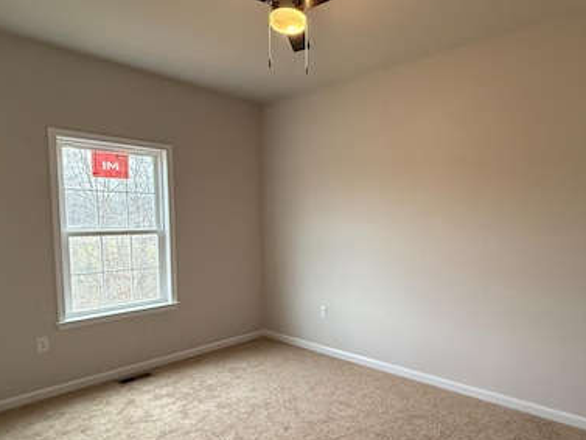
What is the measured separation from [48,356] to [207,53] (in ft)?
8.76

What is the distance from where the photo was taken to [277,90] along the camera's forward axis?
14.0 ft

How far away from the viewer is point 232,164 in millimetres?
4517

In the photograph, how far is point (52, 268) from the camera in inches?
133

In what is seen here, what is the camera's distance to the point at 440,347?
3.14 metres

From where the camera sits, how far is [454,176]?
3.09m

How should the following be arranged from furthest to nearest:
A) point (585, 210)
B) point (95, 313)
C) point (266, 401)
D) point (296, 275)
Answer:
point (296, 275) → point (95, 313) → point (266, 401) → point (585, 210)

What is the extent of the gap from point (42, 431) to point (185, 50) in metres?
2.86

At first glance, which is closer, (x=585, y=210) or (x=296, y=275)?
(x=585, y=210)

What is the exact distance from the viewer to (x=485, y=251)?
2.89 metres

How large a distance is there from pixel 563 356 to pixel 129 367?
353 cm

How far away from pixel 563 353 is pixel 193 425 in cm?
255

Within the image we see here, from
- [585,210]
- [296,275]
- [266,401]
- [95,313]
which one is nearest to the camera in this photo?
[585,210]

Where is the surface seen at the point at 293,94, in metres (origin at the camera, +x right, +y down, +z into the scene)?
(0.04, -1.29, 4.35)

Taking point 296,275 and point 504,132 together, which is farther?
point 296,275

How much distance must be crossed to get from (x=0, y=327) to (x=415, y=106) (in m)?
3.55

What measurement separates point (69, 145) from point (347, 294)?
8.82 feet

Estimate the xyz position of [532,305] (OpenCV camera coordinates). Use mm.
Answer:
(1695, 607, 2631)

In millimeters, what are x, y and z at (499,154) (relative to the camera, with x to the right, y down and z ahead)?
(1516, -467, 2822)

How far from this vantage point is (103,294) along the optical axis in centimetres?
373

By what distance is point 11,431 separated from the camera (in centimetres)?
280

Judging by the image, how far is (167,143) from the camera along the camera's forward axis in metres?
4.03
